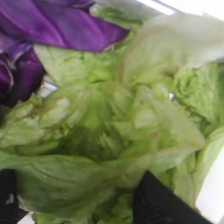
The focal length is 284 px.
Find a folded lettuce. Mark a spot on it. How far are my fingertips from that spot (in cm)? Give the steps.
Where the fingertips would meet: at (75, 192), depth ≈ 11.9 cm
Folded lettuce: at (104, 134), depth ≈ 13.1 cm
Forward = object depth − fingertip depth = 13.1 − 11.9 = 1.2 cm
Right of the fingertips ≈ 1.3 cm
Down from the fingertips ≈ -2.3 cm
Distance = √(forward² + right² + down²) = √(1.2² + 1.3² + (-2.3)²) = 2.9 cm
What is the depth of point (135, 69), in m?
0.106
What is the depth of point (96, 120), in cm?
12.8
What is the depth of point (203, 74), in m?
0.131
